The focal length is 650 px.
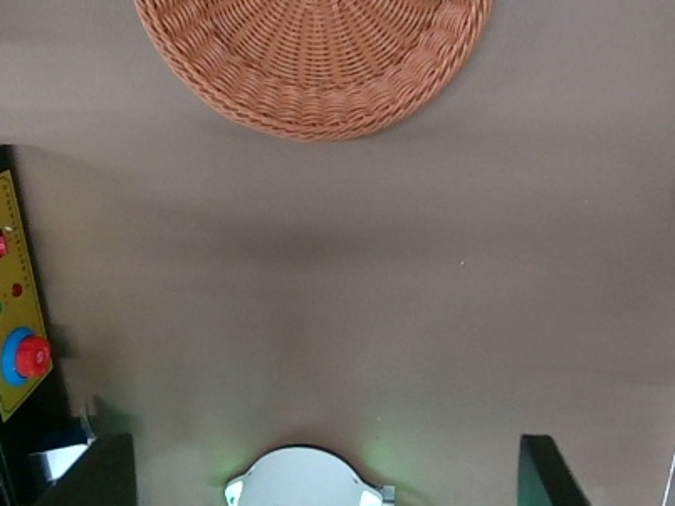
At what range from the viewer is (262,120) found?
555 millimetres

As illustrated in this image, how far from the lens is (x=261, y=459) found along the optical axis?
2.504 feet

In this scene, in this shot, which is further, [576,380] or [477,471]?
[477,471]

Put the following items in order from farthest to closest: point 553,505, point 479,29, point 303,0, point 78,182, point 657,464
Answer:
point 657,464, point 78,182, point 303,0, point 479,29, point 553,505

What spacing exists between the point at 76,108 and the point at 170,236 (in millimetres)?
150

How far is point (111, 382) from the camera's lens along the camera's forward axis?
0.760 metres

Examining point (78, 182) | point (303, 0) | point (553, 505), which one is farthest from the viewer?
point (78, 182)

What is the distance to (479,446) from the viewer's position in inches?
29.10

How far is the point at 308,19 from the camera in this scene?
55.9 cm

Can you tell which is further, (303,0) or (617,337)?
(617,337)

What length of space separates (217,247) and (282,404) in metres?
0.199

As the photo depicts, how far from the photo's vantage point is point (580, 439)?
720 millimetres

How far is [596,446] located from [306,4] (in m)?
0.561

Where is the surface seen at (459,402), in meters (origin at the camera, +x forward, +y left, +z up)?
(0.717, -0.135, -0.165)

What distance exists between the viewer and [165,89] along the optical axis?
0.612 m

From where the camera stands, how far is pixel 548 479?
0.406 feet

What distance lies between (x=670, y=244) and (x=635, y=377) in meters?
0.156

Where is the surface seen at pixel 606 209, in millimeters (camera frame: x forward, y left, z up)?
(607, -259, 42)

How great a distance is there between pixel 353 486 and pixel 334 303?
0.221m

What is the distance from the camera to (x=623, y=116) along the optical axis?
22.44 inches

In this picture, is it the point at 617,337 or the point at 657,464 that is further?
the point at 657,464

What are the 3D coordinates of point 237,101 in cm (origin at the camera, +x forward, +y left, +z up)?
(56.0, 8.5, 12.9)

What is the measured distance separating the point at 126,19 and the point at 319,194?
0.234 meters
